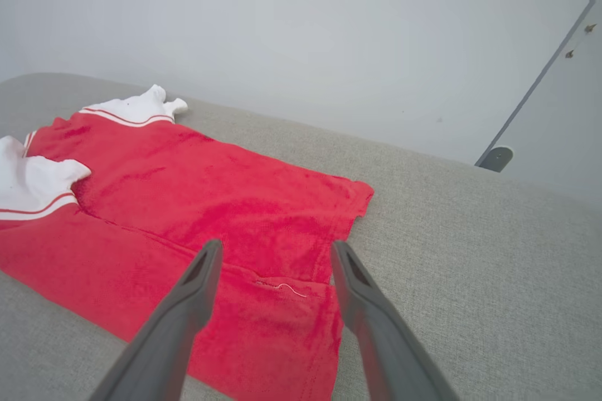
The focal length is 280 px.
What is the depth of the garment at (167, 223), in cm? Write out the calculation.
True size ≈ 23.6 cm
Edge pixels: (115, 334), (208, 137)
Apparent size = sqrt((208 - 115)^2 + (334 - 137)^2) = 218 px
Distance from the camera = focal length * true size / apparent size = 280 * 23.6 / 218 = 30.3 cm
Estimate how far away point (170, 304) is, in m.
0.077
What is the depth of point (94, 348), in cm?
21.9
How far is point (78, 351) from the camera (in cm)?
21.9
